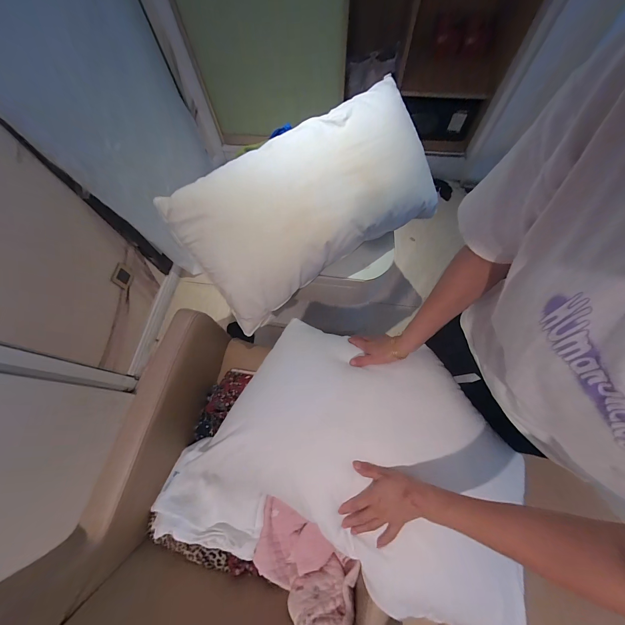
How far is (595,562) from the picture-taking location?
0.829 ft

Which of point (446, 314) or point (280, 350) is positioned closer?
point (446, 314)

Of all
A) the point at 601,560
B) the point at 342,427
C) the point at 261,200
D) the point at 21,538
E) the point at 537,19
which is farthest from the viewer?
the point at 537,19

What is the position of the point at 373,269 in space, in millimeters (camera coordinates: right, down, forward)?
(188, -132, 823)

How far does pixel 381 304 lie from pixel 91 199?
122.5cm

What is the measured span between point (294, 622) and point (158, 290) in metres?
1.299

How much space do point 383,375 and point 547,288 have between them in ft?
1.093

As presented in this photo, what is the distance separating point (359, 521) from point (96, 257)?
1.153m

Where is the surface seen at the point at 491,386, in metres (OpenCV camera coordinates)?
(0.295, 0.122, 0.444)

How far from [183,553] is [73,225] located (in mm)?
998

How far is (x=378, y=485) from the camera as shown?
0.419 m

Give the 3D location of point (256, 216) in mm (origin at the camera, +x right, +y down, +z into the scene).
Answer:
(-134, -229, 644)

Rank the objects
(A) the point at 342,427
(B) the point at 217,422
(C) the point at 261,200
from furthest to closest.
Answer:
(B) the point at 217,422, (C) the point at 261,200, (A) the point at 342,427

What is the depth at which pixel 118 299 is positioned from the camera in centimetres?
110.7

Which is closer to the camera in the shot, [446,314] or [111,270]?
[446,314]

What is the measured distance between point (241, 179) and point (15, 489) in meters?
1.202

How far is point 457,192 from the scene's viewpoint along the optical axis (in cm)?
153.0

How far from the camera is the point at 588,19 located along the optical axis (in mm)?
968

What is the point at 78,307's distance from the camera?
3.186ft

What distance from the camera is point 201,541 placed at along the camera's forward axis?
1.917 feet

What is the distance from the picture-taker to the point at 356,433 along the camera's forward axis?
0.486m

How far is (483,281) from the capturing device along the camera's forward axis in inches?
14.82

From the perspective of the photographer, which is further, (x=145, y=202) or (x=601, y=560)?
(x=145, y=202)
